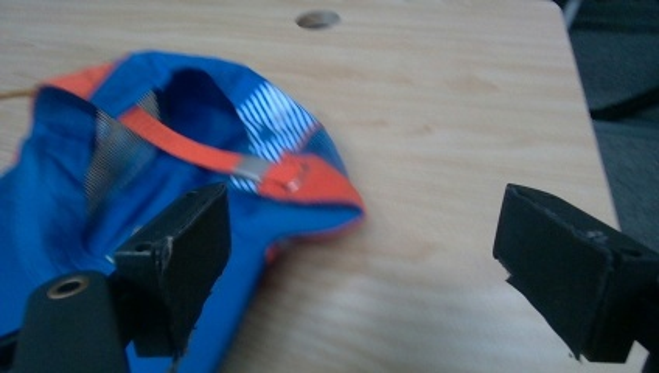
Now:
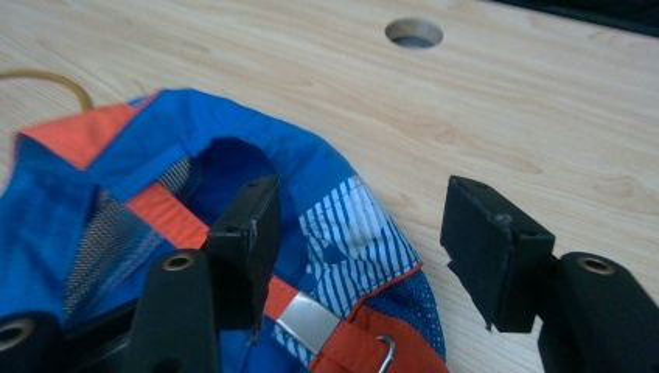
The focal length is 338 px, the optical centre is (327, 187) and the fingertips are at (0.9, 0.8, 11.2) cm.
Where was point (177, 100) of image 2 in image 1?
[143, 56]
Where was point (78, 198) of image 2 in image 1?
[80, 136]
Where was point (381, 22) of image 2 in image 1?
[291, 17]
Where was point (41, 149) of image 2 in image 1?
[53, 100]
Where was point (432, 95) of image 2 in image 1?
[334, 53]
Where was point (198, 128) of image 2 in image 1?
[159, 71]
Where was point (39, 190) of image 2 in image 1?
[52, 133]
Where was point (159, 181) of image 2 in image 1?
[140, 106]
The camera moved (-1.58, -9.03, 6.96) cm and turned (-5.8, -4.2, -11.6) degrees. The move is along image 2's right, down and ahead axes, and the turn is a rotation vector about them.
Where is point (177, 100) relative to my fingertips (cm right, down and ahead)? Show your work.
In image 1: (143, 56)
Lens distortion: small
With the camera's turn undone = (143, 56) rotated by (5.8, 4.2, 11.6) degrees = (199, -13)
Shift in y = -13 - 100 = -113 px
Pixels from centre = -13 - 187 = -200 px
Depth = (focal length * move down - pixels from centre * move ahead) / shift = (338 * (-9.03) - (-200) * 6.96) / (-113) = (-3052.14 - (-1392)) / (-113) = -1660.14 / (-113) = 14.7 cm
Right of the camera = (x - centre x) * depth / focal length = (177 - 327) * 14.7 / 338 = -6.5 cm
Down from the camera = (y - centre y) * depth / focal length = (100 - 187) * 14.7 / 338 = -3.8 cm
From the fingertips = (right, down, depth) - fingertips = (-6.5, -3.8, 14.7) - (0.9, 0.8, 11.2) = (-7.4, -4.6, 3.5) cm
Would the fingertips close on that exact spot? no
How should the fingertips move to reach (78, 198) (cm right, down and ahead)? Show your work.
In image 1: (80, 136)
Lens distortion: small
With the camera's turn undone = (80, 136) rotated by (5.8, 4.2, 11.6) degrees = (128, 58)
Shift in y = 58 - 198 = -140 px
Pixels from centre = 58 - 187 = -129 px
Depth = (focal length * move down - pixels from centre * move ahead) / shift = (338 * (-9.03) - (-129) * 6.96) / (-140) = (-3052.14 - (-897.84)) / (-140) = -2154.3 / (-140) = 15.4 cm
Right of the camera ≈ -11.5 cm
Down from the camera ≈ 0.5 cm
From the fingertips = (right, down, depth) - fingertips = (-11.5, 0.5, 15.4) - (0.9, 0.8, 11.2) = (-12.4, -0.3, 4.2) cm
Would the fingertips close on that exact spot? no
